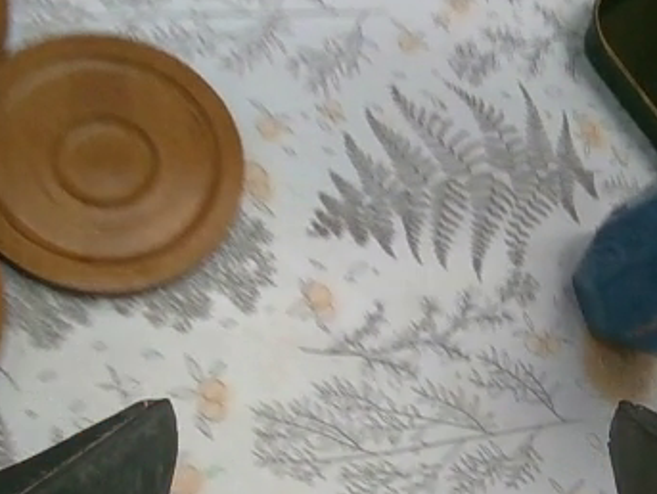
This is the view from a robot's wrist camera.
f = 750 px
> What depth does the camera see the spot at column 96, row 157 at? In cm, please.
about 31.4 cm
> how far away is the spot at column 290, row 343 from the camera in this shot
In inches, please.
about 12.4 in
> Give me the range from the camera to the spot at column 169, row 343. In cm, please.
about 30.4 cm
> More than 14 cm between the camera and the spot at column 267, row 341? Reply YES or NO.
YES
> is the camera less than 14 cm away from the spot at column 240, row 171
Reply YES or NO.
NO
